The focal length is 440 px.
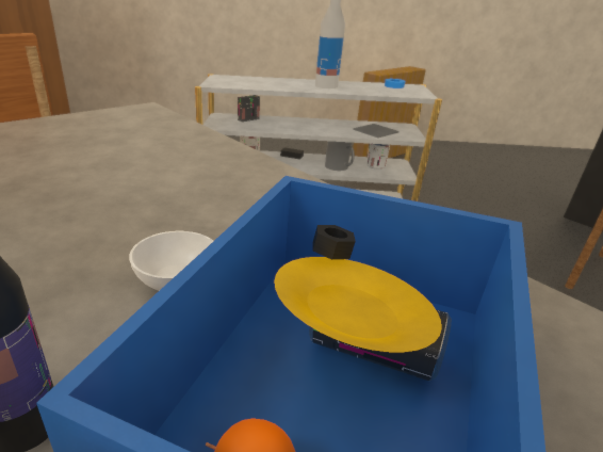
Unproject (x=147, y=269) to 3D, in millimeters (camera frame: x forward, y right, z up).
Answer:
(535, -193, -54)

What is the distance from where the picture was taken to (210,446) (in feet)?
1.011

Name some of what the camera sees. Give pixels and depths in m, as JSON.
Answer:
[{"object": "bowl", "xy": [165, 256], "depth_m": 0.561}, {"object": "nut", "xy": [332, 244], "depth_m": 0.441}, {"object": "plate", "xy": [358, 304], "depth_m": 0.403}]

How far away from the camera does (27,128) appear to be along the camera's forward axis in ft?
3.340

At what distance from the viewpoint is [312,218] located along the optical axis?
548mm

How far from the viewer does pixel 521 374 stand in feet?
0.943

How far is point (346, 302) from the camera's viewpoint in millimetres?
402

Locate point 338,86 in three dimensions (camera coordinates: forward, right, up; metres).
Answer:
(1.537, 0.117, 0.460)

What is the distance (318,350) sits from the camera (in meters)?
0.452

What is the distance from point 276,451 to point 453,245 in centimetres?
31.1

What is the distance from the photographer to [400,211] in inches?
19.97

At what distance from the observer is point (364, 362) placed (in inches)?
17.42

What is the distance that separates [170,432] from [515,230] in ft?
1.232

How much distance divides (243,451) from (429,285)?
325 mm
